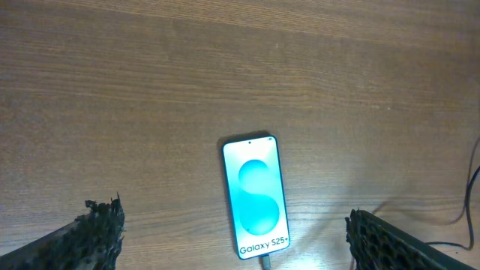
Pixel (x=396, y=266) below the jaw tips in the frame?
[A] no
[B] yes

[B]

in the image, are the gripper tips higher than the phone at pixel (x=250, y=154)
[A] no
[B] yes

[A]

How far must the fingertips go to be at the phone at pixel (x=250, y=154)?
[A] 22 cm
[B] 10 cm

[A]

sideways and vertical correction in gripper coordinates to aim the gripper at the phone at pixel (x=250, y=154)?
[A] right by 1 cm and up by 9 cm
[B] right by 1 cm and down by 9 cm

[B]

